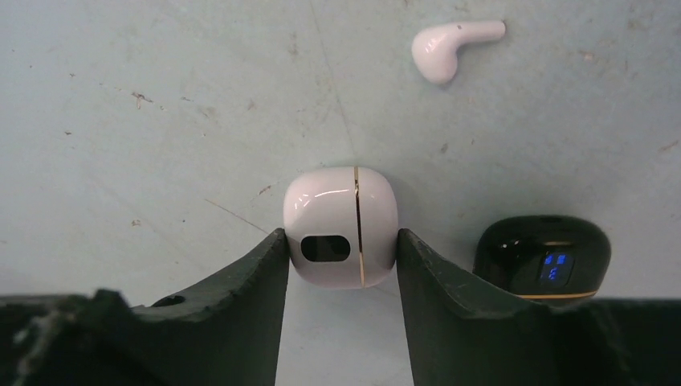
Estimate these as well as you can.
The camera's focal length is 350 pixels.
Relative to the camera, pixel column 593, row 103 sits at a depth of 13 centimetres.
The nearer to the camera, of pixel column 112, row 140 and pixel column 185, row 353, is pixel column 185, row 353.
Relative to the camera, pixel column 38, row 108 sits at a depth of 13 centimetres.
